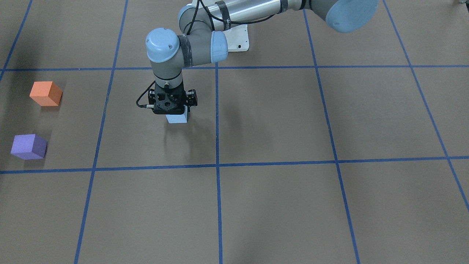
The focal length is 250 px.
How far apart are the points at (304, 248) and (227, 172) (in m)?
0.322
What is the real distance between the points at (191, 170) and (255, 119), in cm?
29.1
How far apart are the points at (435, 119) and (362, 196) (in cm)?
44.9
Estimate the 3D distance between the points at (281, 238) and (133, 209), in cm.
45.3
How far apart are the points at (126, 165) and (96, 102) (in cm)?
27.9
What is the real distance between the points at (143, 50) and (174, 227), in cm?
69.6
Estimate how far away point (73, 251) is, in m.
0.710
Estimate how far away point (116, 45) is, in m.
1.020
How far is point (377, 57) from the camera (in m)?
1.066
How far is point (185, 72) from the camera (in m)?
0.979
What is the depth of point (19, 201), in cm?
75.7
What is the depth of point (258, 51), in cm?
104.2
